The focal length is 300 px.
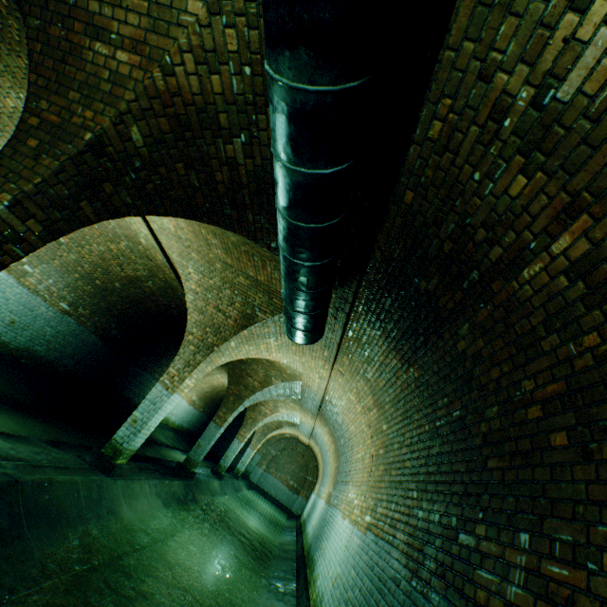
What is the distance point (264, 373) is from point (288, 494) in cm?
1686

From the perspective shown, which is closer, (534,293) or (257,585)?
(534,293)

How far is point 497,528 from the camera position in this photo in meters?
2.04

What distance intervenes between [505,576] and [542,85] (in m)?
2.82

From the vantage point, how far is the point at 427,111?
224 centimetres

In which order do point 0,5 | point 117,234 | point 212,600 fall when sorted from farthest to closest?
1. point 117,234
2. point 212,600
3. point 0,5

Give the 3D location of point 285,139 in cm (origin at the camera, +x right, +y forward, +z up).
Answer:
(-11, 193, 104)

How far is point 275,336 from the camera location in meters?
7.28

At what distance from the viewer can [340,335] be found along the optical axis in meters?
5.63

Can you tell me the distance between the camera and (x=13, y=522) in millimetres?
3547

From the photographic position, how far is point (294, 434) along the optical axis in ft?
74.8

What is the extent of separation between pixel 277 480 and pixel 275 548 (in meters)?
13.4

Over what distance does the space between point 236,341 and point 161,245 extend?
120 inches

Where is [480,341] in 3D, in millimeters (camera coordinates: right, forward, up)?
(1548, 2656, -336)

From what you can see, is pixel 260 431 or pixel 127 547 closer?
pixel 127 547

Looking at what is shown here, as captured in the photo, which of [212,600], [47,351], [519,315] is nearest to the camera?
[519,315]

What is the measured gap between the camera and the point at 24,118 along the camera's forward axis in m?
2.90

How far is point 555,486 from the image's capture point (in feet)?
5.65

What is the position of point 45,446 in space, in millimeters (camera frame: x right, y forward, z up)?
(-5292, 6215, -2923)

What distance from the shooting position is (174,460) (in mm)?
14391

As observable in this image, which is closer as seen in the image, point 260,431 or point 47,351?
point 47,351

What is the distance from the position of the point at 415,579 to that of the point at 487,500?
3.94ft

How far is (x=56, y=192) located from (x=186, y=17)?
187 cm
